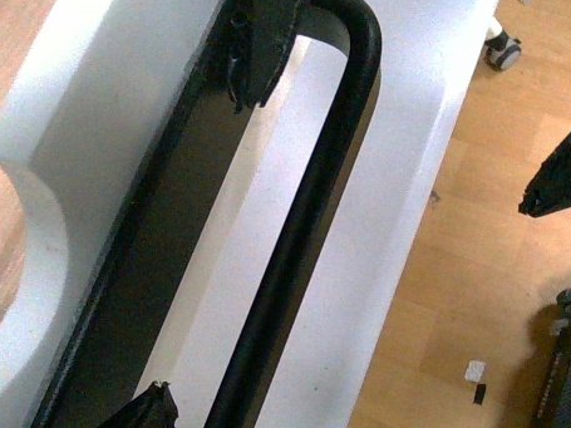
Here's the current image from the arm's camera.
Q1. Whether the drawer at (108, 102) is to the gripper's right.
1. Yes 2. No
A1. 2. No

